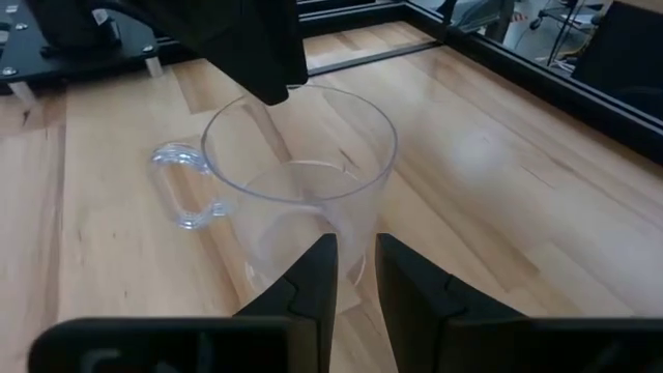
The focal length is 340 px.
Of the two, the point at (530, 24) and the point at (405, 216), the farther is the point at (530, 24).
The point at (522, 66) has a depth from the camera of 0.33 meters.
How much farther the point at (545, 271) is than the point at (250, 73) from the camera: 0.05 meters.
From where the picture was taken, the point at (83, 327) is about 0.04 meters away.
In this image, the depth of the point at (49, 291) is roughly 0.17 meters.
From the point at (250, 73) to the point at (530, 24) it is 3.02 meters.
